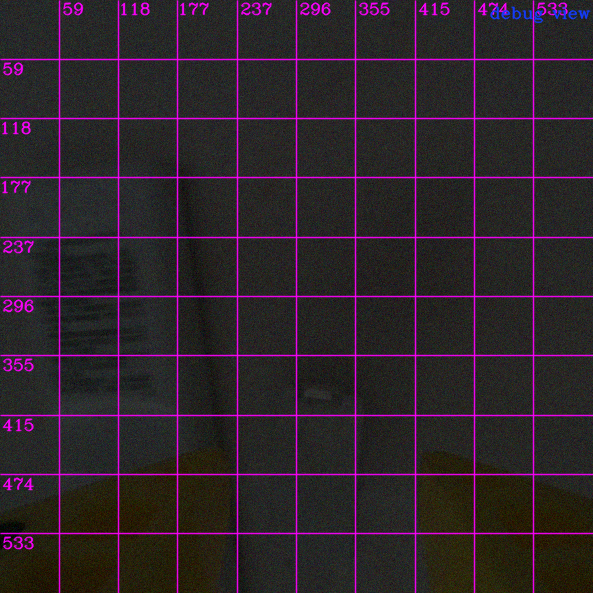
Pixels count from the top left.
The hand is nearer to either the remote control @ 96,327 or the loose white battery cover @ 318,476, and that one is the loose white battery cover.
